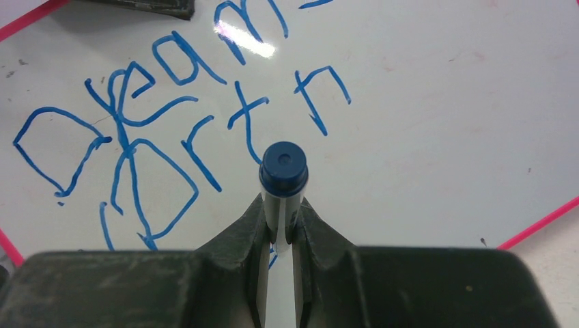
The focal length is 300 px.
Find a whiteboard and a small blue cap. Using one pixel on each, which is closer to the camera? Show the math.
Whiteboard: pixel (418, 92), depth ≈ 20.1 cm
Small blue cap: pixel (284, 167), depth ≈ 7.3 cm
Comparison: 7.3 < 20.1
Closer to the camera: small blue cap
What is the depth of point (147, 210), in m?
0.198
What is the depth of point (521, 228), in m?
0.215
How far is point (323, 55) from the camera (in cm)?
19.4
